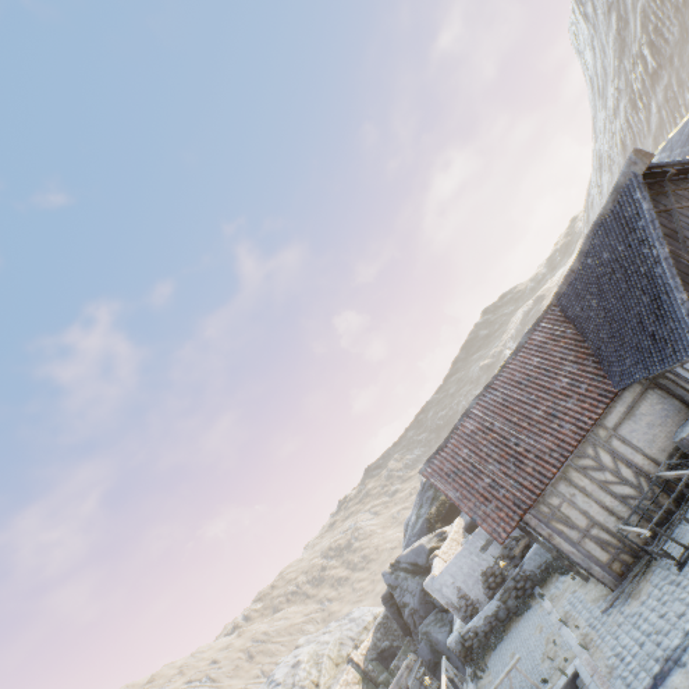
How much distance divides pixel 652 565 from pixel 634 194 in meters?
8.76

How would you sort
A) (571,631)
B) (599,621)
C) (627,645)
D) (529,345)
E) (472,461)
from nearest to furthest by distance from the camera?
(627,645) → (599,621) → (571,631) → (472,461) → (529,345)

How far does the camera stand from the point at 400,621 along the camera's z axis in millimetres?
28066

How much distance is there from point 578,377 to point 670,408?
2.45 metres

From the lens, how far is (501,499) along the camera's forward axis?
12358 mm

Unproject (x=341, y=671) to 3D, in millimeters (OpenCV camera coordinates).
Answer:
(-159, 22818, 29002)

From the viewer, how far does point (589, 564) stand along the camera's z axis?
11.0 metres

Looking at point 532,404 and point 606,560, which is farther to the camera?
point 532,404

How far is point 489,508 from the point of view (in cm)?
1248

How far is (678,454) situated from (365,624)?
98.9 ft

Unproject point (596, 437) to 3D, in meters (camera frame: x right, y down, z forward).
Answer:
(7.00, 2.63, 11.84)

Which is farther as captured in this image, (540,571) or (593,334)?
(540,571)

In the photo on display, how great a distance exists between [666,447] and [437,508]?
23574mm

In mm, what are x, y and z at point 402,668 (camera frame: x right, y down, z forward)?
(1624, 8978, 11445)

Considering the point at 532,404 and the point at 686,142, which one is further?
the point at 686,142

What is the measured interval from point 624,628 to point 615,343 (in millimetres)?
6910

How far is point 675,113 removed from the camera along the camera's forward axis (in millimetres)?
76870

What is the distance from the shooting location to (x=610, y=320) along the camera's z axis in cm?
1155

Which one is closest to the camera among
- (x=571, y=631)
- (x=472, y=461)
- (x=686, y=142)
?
(x=571, y=631)

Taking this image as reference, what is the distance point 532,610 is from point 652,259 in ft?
42.0

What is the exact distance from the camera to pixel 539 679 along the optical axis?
11113 millimetres

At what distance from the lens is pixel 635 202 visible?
9230mm

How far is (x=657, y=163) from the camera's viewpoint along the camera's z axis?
9047 millimetres
